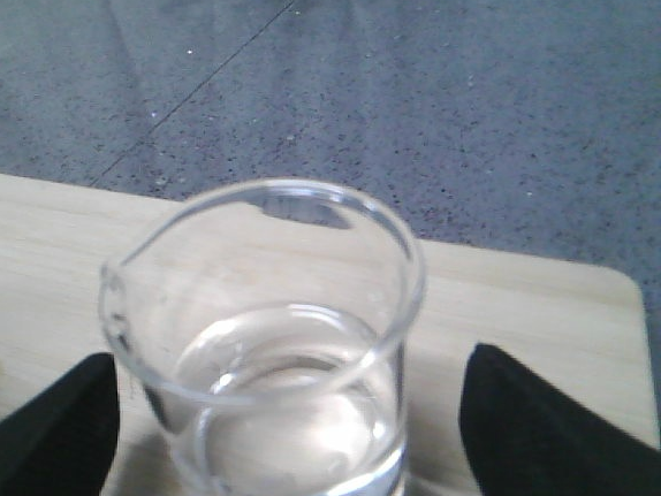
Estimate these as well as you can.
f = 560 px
In gripper-forward terms, how far away is the wooden cutting board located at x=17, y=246 from the tips, in cm? Roughly is fine.
=> Approximately 9 cm.
How much do the fingers need to go left or right to get in line with the cup, in cm? Roughly is fine.
=> From here, 1 cm left.
Tell me the distance from the camera to the cup. Give it in cm. Roughly is fine.
=> 13 cm.
